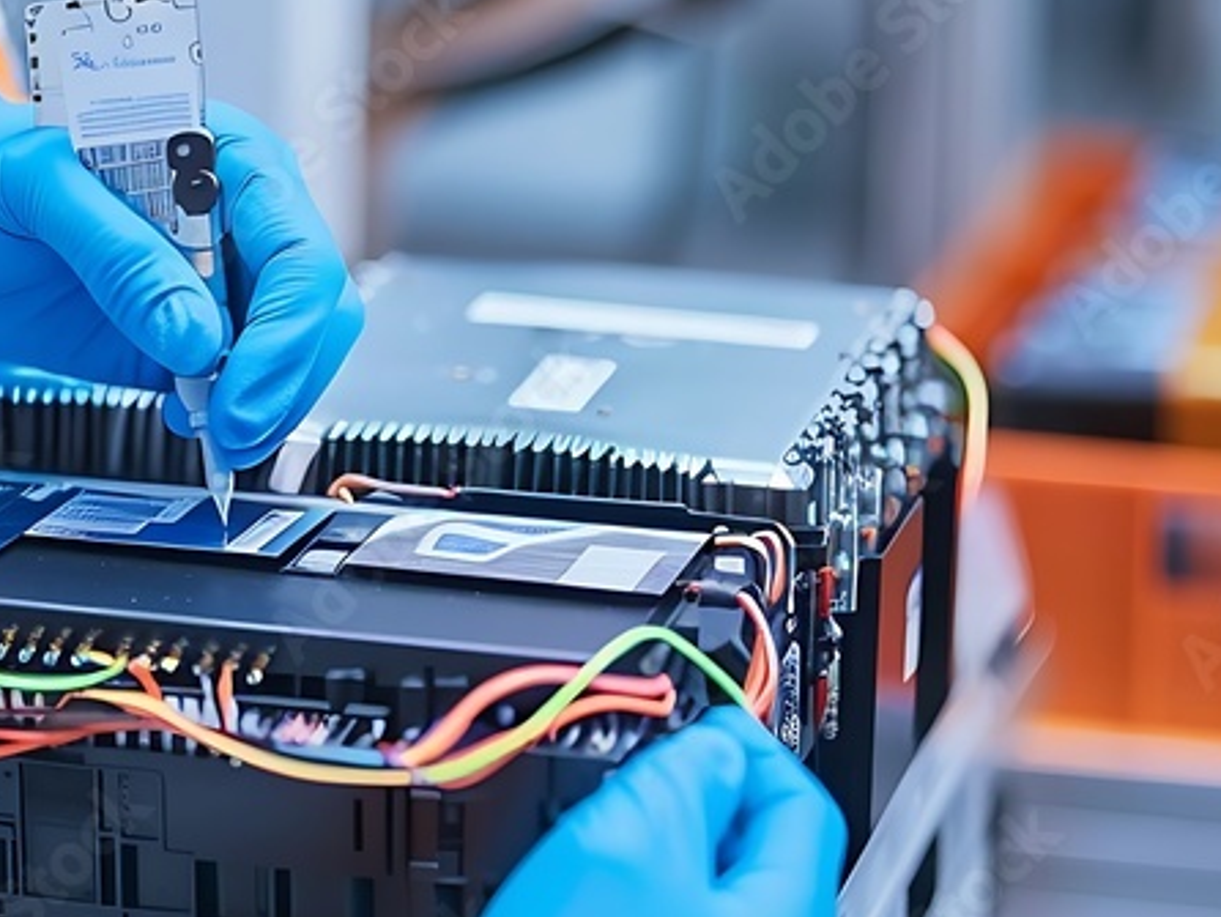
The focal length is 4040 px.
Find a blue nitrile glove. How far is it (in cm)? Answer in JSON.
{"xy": [99, 258], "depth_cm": 110.9}
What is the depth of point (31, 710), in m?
0.972
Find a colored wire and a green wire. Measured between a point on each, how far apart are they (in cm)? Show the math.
Colored wire: pixel (228, 743), depth ≈ 95.3 cm
Green wire: pixel (422, 773), depth ≈ 94.0 cm
Offset across the image ≈ 4.5 cm
Depth offset = 95.3 - 94.0 = 1.3 cm
Distance = √(offset across the image² + depth offset²) = √(4.5² + 1.3²) = 4.7 cm
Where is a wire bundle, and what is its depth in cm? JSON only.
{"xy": [162, 715], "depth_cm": 95.5}
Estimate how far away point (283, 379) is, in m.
1.083
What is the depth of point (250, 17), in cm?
164.6
